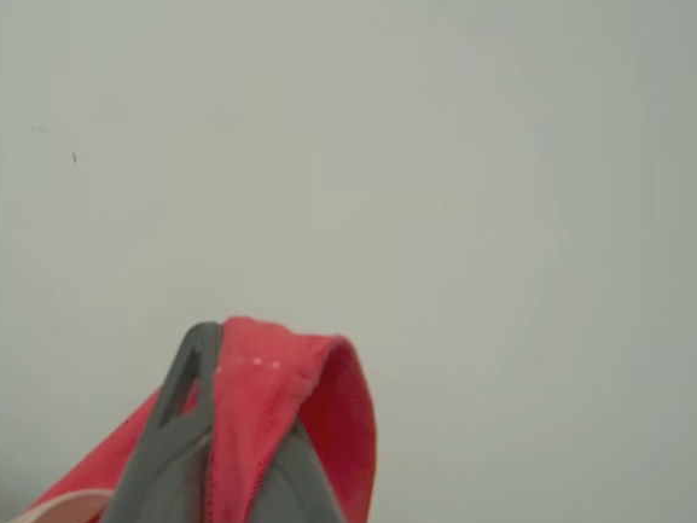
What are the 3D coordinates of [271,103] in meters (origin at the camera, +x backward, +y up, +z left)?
(-0.407, 0.109, 0.054)

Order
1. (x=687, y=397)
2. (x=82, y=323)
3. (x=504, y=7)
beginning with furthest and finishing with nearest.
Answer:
(x=82, y=323)
(x=687, y=397)
(x=504, y=7)

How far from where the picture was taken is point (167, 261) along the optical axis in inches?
17.42

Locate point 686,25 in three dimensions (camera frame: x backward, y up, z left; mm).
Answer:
(-371, 133, -189)

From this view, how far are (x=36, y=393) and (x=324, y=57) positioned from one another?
0.376 metres

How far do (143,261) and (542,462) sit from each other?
32.6 cm

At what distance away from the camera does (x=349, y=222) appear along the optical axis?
1.373 feet

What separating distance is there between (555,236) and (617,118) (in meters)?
0.077

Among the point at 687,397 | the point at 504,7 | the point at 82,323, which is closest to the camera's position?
the point at 504,7

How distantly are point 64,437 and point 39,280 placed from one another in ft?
0.491

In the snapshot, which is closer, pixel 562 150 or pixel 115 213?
pixel 562 150

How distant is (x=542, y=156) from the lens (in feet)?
1.295

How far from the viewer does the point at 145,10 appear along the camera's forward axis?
0.404 metres

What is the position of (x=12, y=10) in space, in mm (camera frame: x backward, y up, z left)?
(-414, 192, 252)

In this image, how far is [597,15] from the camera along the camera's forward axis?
37.5 centimetres

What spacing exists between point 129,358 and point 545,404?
0.315m

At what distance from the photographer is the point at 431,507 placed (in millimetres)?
465

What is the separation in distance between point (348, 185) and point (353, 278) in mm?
66

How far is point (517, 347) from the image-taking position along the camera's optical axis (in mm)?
424

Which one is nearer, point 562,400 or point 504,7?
point 504,7

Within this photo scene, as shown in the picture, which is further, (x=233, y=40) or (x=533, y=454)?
(x=533, y=454)

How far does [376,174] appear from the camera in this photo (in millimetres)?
409

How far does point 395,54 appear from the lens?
15.44 inches
